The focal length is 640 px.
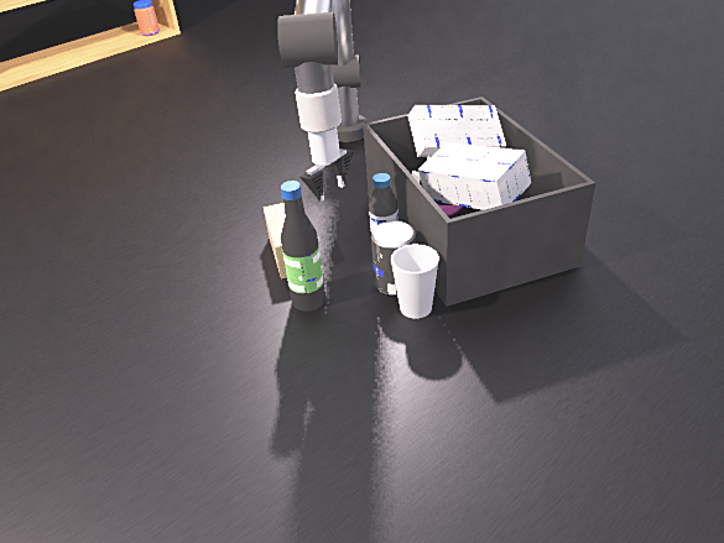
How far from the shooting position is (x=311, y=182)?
3.350 ft

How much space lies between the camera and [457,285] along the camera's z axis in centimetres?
106.6

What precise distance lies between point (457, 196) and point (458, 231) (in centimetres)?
12.0

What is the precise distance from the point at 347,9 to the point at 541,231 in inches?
27.69

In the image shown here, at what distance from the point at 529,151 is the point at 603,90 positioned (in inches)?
25.57

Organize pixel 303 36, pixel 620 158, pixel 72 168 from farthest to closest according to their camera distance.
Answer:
1. pixel 72 168
2. pixel 620 158
3. pixel 303 36

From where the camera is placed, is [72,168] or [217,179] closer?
[217,179]

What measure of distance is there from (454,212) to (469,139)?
6.21 inches

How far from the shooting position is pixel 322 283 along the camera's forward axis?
42.96 inches

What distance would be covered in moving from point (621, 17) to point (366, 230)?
1.397m

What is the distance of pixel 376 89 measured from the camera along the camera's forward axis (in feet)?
5.944

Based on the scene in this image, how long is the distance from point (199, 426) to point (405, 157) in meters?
0.696

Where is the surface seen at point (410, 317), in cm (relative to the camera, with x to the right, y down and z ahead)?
(8.0, 7.6, 107.0)

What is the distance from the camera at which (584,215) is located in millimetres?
1074

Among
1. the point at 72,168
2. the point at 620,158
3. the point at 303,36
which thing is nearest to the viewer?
the point at 303,36

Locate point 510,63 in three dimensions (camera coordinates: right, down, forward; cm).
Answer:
(43.2, -60.6, 188.5)

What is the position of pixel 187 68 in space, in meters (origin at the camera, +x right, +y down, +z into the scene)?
(-0.560, -0.651, 2.055)

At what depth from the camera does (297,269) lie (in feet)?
3.430

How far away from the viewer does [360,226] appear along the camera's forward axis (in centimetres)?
128.8

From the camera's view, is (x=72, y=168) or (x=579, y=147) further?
(x=72, y=168)

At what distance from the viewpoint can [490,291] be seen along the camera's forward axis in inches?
43.40

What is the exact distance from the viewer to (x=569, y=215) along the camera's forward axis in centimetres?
106.2
